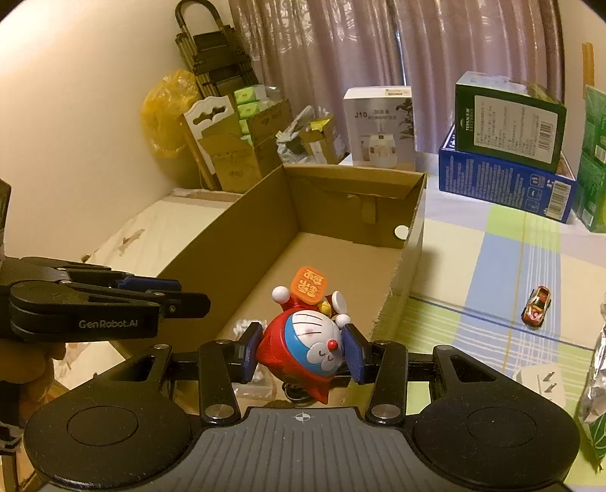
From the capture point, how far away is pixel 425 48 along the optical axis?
100.2 centimetres

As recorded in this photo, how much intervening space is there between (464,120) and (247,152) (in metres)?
0.907

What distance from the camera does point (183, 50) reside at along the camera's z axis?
1.232m

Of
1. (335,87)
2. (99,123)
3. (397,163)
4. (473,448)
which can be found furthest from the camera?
(335,87)

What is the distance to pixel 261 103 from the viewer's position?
1.246 meters

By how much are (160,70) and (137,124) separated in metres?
0.361

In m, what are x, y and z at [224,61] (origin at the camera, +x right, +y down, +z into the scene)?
(-0.511, -1.297, 1.445)

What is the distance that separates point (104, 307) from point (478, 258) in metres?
0.433

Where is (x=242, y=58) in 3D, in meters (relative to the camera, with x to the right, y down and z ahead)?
(-0.414, -1.398, 1.543)

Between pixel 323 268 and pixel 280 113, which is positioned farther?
pixel 280 113

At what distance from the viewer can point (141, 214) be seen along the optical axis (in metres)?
1.435

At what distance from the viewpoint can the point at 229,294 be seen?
36.1 cm

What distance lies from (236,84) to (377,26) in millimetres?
991

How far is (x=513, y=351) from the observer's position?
247mm

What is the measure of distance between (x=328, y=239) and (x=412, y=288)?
0.163 m

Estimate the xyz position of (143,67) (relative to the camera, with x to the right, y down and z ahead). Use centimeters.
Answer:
(-88.9, -108.4, 111.5)

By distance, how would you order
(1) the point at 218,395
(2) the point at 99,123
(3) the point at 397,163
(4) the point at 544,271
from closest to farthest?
1. (1) the point at 218,395
2. (4) the point at 544,271
3. (3) the point at 397,163
4. (2) the point at 99,123

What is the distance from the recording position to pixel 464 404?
0.176ft

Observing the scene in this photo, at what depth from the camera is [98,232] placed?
1256 mm

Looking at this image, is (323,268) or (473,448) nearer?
(473,448)

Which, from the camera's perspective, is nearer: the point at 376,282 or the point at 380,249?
the point at 376,282

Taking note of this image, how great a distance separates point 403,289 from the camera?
263 millimetres

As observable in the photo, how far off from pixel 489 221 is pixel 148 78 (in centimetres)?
171.1
